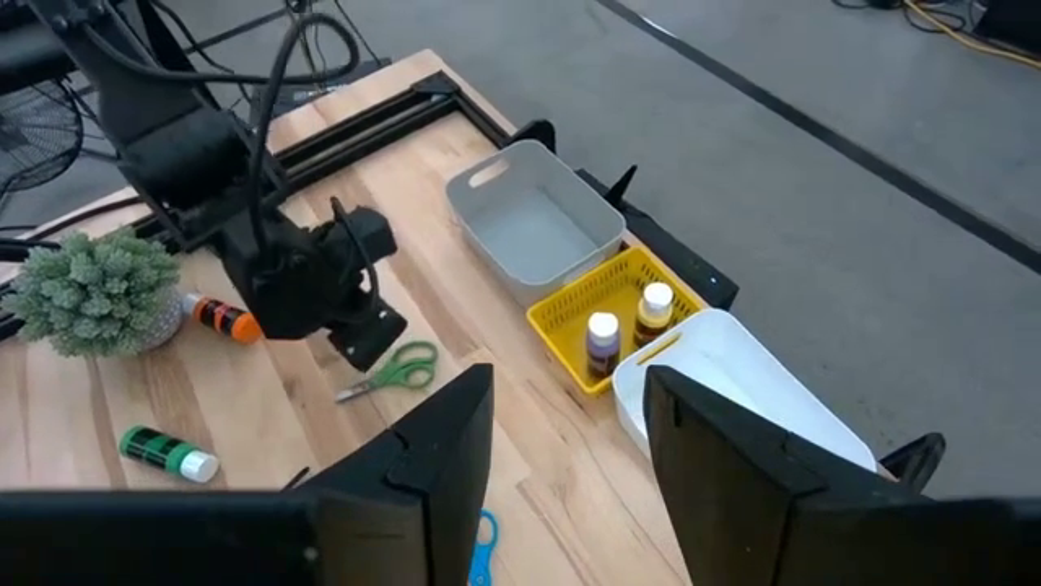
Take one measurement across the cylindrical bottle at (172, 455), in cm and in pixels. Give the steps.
True span ≈ 10.6 cm
Endpoints: (123, 437), (216, 471)
Apparent span = √((216 - 123)² + (471 - 437)²) = 99 px
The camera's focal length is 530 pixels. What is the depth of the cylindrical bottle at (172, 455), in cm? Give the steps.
Depth = focal length · true span / apparent span = 530 · 10.6 / 99 = 56.7 cm
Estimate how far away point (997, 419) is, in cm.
135.6
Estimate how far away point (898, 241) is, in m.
1.675
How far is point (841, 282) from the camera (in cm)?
161.1
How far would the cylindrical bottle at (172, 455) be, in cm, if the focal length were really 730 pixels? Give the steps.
Depth = focal length · true span / apparent span = 730 · 10.6 / 99 = 78.2 cm
